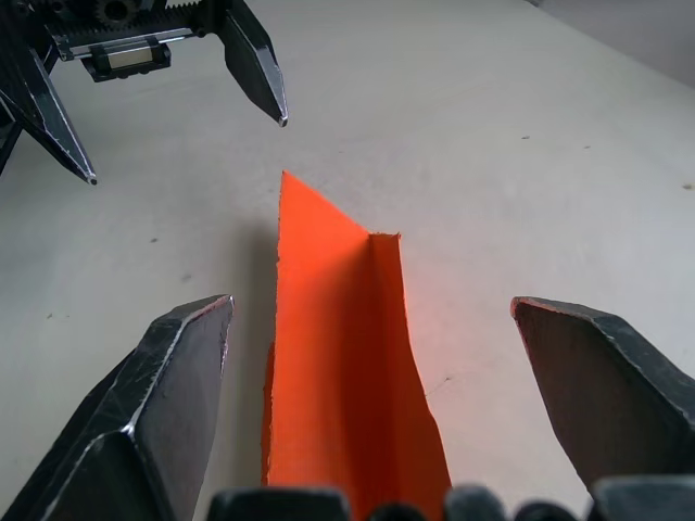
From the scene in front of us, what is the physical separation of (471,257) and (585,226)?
0.174 ft

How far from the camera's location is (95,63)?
0.17 metres

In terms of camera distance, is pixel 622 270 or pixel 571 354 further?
pixel 622 270

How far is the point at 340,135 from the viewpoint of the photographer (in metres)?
0.25

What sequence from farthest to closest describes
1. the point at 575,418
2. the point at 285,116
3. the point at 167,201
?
the point at 167,201 → the point at 285,116 → the point at 575,418

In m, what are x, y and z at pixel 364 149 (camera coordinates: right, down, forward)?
(0.010, -0.062, 0.242)

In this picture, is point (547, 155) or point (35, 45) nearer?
point (35, 45)

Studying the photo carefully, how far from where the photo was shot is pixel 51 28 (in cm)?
16.1

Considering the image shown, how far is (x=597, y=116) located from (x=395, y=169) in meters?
0.12

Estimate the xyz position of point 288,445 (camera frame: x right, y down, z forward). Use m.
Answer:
(-0.016, 0.052, 0.116)

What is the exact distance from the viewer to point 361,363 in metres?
0.14

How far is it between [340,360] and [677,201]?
16.7 centimetres

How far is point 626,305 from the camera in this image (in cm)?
15.5

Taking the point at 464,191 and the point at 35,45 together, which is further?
the point at 464,191

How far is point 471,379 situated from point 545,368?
5.7 centimetres

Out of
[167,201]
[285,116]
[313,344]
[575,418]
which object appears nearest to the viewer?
[575,418]

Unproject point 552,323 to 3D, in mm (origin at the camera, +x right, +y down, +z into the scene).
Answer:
(42, 14, 87)

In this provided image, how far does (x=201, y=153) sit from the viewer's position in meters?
0.26

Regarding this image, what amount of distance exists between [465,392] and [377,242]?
71mm

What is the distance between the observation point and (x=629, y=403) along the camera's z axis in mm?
65

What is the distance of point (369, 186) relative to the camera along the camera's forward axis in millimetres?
220

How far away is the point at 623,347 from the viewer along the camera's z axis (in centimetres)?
6.8
